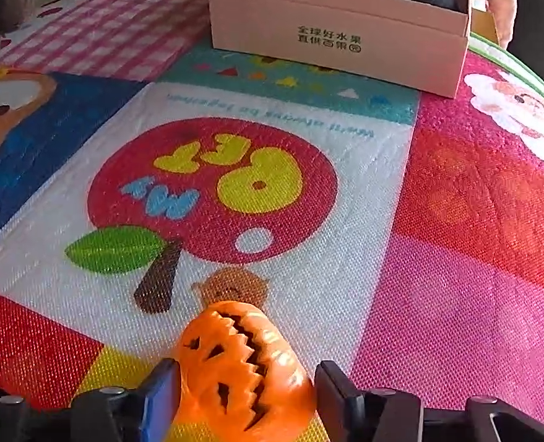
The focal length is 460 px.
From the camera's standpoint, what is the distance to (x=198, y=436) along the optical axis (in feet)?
0.490

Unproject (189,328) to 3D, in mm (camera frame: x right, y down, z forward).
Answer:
(-26, 33, 140)

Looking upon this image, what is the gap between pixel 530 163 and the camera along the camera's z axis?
0.267m

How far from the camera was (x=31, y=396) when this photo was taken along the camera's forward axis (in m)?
0.156

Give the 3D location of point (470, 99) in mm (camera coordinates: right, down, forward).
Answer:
(149, -92, 316)

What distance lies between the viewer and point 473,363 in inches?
6.70

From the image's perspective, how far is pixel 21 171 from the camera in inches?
10.12

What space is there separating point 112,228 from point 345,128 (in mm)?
152

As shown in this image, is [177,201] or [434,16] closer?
[177,201]

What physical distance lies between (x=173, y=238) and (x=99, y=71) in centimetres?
21.2

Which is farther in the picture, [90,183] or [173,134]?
[173,134]

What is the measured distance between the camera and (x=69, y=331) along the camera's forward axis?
0.177m

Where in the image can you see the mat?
(425,228)

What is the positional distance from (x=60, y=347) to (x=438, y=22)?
298 mm

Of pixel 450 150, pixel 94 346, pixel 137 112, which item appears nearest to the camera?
pixel 94 346

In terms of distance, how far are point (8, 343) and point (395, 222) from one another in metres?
0.191

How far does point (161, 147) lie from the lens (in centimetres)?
26.8

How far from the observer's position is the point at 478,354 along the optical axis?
174 millimetres
